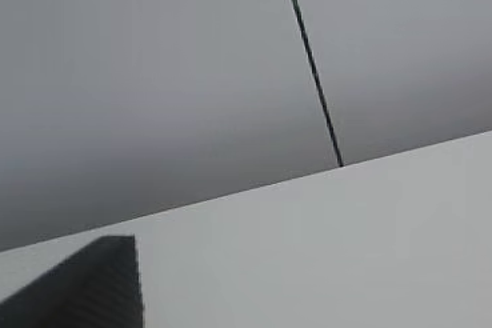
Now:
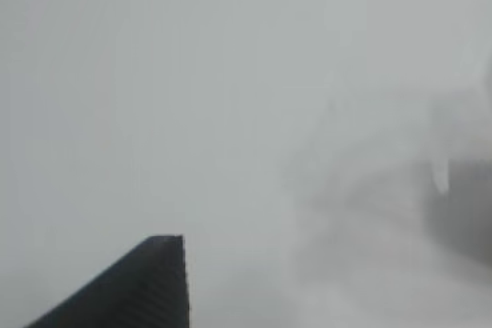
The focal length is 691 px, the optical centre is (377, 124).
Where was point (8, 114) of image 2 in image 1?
out of view
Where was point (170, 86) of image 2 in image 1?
out of view
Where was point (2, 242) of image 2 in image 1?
out of view
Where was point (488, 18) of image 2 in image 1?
out of view
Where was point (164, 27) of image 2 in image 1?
[263, 316]
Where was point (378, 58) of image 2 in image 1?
out of view
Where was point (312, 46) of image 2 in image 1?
out of view
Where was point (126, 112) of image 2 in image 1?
out of view
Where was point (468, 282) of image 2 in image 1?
out of view
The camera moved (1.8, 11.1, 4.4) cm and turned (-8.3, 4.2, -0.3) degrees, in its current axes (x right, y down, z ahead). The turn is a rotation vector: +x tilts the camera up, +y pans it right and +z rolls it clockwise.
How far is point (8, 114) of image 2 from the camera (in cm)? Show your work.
In image 1: out of view, so can't triangulate
Estimated depth ~ 35.4 cm
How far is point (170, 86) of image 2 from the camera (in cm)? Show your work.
In image 1: out of view, so can't triangulate
Estimated depth ~ 35.7 cm
